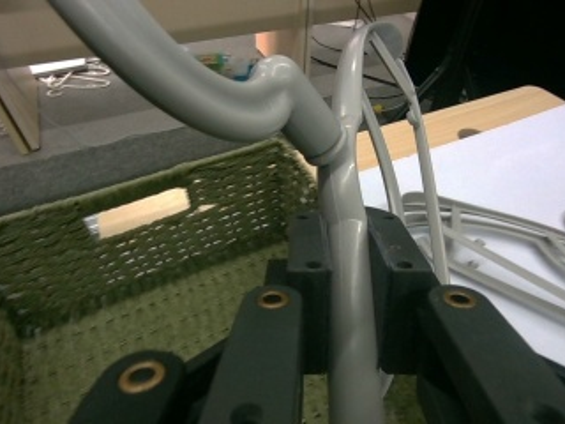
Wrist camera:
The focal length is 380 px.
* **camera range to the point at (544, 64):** 1180 millimeters.
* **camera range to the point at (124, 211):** 439 millimeters.
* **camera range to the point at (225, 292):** 363 millimeters.
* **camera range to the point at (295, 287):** 79 millimeters.
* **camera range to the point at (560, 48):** 1118 millimeters.
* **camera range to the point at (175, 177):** 314 millimeters.
